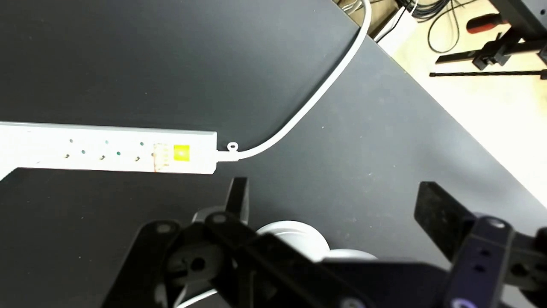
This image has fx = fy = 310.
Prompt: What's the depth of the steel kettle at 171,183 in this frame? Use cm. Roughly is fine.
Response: Not in frame

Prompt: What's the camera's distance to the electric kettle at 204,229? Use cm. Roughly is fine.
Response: Not in view

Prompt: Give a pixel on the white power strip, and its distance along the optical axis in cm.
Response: 107,147, 39 centimeters

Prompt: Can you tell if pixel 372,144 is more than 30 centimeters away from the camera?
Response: Yes

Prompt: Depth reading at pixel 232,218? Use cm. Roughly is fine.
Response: 12

